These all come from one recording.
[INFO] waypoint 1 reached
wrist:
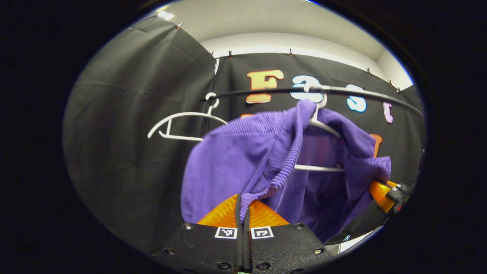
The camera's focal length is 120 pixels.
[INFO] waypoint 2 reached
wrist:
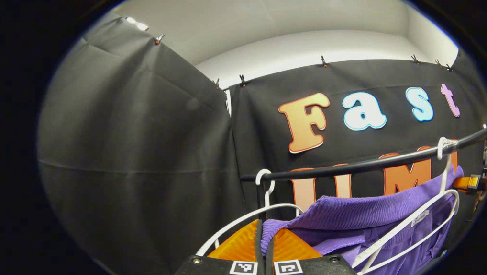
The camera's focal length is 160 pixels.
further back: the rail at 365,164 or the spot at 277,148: The spot at 277,148.
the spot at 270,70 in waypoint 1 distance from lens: 772 mm.
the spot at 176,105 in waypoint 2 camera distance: 576 mm.
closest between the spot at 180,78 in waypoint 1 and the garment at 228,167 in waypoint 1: The garment at 228,167 in waypoint 1.
